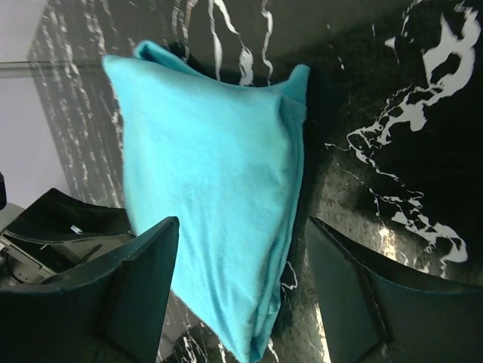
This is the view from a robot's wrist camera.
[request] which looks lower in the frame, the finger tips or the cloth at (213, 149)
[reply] The finger tips.
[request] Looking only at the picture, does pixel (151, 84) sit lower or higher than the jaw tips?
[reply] Higher.
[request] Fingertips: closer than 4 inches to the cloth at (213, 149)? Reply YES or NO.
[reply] YES.
